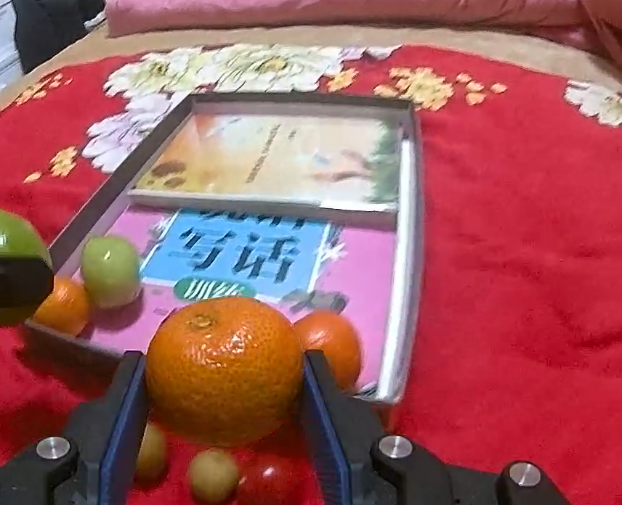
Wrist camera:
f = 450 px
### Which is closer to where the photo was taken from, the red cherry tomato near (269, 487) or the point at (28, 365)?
red cherry tomato near (269, 487)

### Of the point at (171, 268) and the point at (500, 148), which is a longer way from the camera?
point at (500, 148)

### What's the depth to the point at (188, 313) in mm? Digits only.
110

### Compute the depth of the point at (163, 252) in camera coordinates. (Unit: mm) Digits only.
290

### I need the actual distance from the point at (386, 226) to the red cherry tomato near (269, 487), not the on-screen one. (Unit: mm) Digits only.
188

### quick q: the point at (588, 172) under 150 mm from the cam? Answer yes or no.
No

